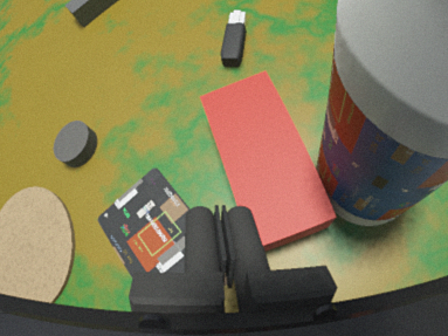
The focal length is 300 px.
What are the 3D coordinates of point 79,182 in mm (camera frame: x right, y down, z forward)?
(-105, 11, 198)

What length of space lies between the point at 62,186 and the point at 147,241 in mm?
86

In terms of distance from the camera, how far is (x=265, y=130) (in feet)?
0.499

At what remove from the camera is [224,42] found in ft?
0.655

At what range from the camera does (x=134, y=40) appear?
0.791 feet

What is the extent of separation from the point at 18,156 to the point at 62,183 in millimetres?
72

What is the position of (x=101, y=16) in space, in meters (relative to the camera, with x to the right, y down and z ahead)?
(-0.128, -0.163, 0.271)

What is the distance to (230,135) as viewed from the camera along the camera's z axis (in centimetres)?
15.6

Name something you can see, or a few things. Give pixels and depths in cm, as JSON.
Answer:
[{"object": "bottle", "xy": [422, 74], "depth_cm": 5.0}, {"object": "plug", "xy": [234, 40], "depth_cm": 19.8}, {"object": "coaster", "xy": [31, 246], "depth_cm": 18.3}, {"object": "cap", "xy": [75, 144], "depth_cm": 19.5}, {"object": "block", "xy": [267, 160], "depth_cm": 14.6}, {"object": "card", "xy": [147, 226], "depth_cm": 17.4}]

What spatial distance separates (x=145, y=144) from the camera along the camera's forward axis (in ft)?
0.647

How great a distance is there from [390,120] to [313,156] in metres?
0.106

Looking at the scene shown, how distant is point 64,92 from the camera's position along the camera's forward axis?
23.8 centimetres

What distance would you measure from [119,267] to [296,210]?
0.111m

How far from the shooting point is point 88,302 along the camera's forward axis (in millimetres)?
164

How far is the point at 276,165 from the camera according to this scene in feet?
0.473
